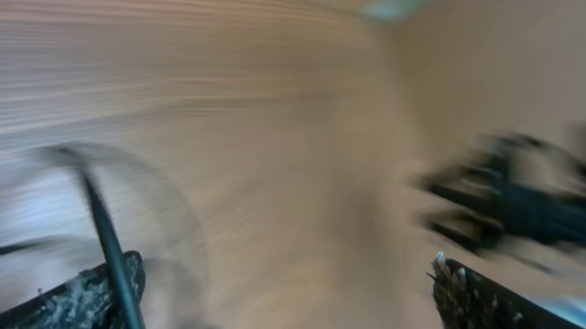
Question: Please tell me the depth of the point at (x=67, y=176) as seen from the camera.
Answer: Roughly 219 mm from the viewpoint.

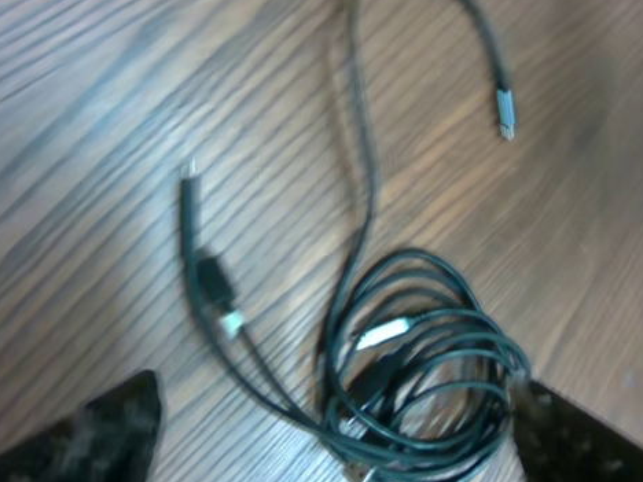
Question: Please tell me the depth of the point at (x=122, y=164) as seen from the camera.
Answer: Roughly 183 mm from the viewpoint.

